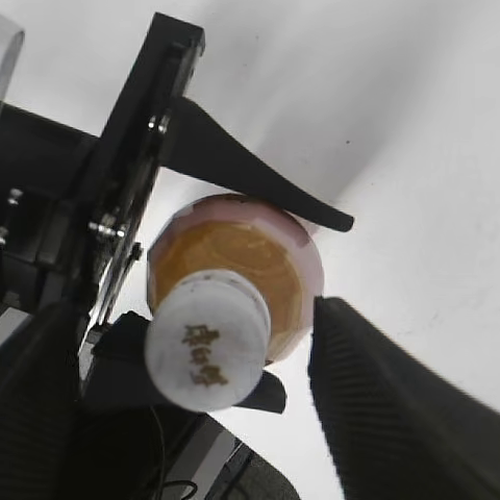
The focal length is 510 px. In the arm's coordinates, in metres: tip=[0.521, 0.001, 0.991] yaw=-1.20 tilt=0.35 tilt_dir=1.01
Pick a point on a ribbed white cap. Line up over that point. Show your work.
Ribbed white cap: at (208, 333)
Where the gripper would land: (195, 338)
Offset right in the picture: about 0.005 m
Offset up in the picture: about 0.005 m
Picture right, in the arm's axes = (cos(yaw), sin(yaw)) = (cos(-1.20), sin(-1.20)) = (0.362, -0.932)
Picture up, in the arm's axes = (-sin(yaw), cos(yaw)) = (0.932, 0.362)
Move = offset right * picture right + offset up * picture up = 0.005 * (0.362, -0.932) + 0.005 * (0.932, 0.362) = (0.006, -0.003) m
Goal = tip + move = (0.521, 0.001) + (0.006, -0.003) = (0.527, -0.002) m
Length of the move = sqrt(0.006^2 + (-0.003)^2) = 0.007 m
Lined up before the move (within 0.02 m)? 0.007 < 0.02, so yes
